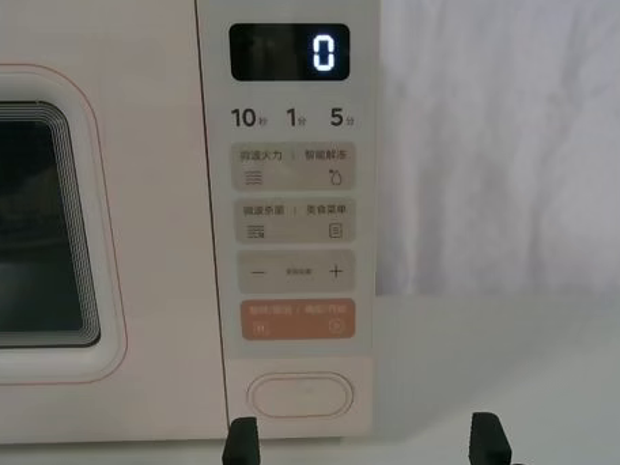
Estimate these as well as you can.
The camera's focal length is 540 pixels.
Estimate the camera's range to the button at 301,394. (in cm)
29.0 centimetres
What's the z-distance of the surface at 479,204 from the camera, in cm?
58.2 centimetres
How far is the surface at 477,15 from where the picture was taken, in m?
0.523 metres
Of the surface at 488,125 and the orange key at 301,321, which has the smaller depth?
the orange key at 301,321
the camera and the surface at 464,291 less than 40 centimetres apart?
no
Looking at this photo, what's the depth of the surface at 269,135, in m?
0.249 metres
